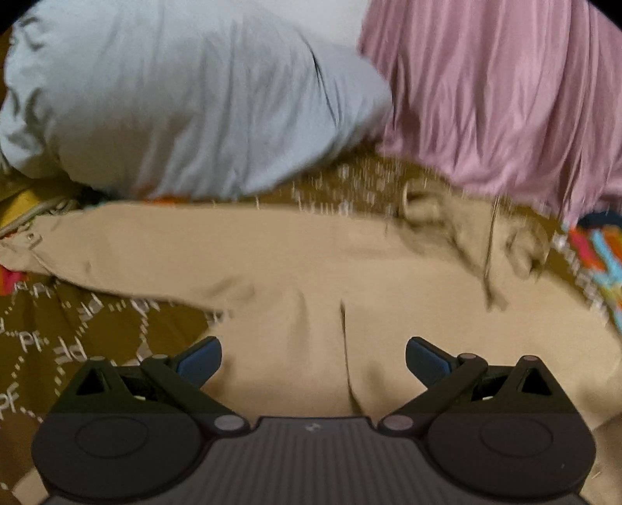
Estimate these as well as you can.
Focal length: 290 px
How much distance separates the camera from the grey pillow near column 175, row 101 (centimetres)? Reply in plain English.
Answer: The grey pillow near column 175, row 101 has a depth from the camera of 33.8 centimetres.
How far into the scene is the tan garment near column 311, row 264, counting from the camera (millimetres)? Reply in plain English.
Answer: The distance between the lens and the tan garment near column 311, row 264 is 333 millimetres.
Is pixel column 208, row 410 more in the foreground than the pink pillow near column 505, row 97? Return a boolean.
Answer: True
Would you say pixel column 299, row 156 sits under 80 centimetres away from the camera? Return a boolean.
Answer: True
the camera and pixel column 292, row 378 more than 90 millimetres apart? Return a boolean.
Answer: True
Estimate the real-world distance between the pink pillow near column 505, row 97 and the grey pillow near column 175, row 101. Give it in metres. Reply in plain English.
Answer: The direct distance between the pink pillow near column 505, row 97 and the grey pillow near column 175, row 101 works out to 0.955 metres.
